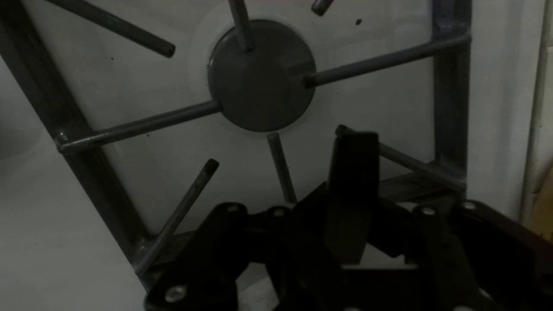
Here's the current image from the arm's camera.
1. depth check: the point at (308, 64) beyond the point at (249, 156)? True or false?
False.
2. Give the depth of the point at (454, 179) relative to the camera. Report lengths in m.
0.233m.
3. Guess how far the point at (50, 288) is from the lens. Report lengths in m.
0.260m.
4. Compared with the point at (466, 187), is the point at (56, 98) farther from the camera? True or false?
False.
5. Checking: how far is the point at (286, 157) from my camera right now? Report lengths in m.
0.235m.
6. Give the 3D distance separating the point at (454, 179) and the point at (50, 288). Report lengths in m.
0.330m.
